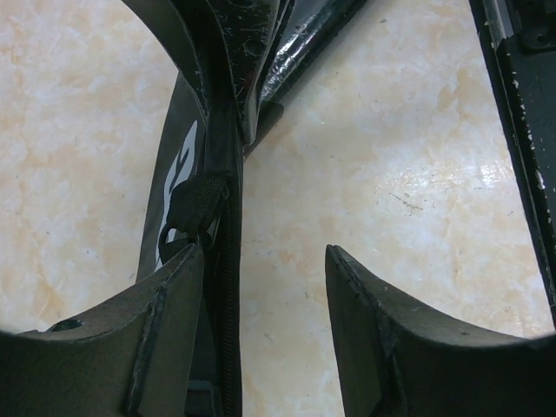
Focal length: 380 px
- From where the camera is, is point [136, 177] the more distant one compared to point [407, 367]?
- yep
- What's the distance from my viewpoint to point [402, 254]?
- 33.3 centimetres
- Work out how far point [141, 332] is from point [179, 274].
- 3.5 centimetres
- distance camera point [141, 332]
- 7.5 centimetres
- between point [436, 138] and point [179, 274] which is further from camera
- point [436, 138]
